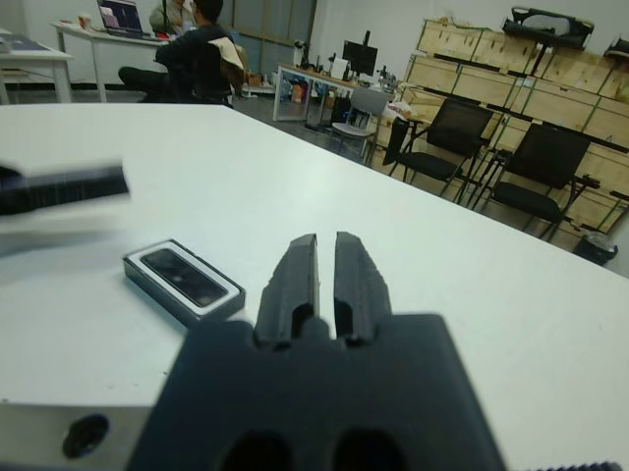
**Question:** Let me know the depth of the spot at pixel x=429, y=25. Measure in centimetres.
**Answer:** I'd say 245.9 centimetres.

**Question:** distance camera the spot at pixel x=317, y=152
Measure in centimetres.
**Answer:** Close to 71.4 centimetres.

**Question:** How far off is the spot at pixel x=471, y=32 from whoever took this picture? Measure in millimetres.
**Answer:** The camera is 2281 millimetres from the spot at pixel x=471, y=32.

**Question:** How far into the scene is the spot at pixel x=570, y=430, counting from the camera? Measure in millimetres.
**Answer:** Its depth is about 231 millimetres.

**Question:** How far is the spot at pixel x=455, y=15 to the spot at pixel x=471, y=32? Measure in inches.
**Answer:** That's roughly 9.6 inches.

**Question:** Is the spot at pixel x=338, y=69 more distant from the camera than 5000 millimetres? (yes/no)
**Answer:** no

